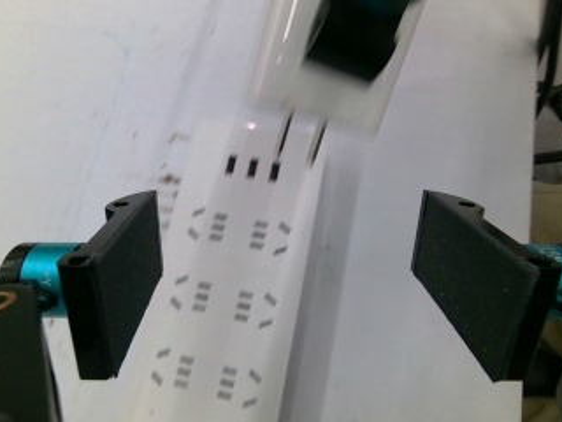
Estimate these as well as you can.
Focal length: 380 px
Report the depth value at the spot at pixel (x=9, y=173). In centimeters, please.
28 cm
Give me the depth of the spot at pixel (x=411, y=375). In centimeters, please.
23 cm
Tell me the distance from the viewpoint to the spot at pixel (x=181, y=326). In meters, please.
0.22 m
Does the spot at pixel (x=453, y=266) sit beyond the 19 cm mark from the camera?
no
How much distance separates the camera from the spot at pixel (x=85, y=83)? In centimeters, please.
29 cm
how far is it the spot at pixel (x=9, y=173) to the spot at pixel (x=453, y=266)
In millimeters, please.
312 mm
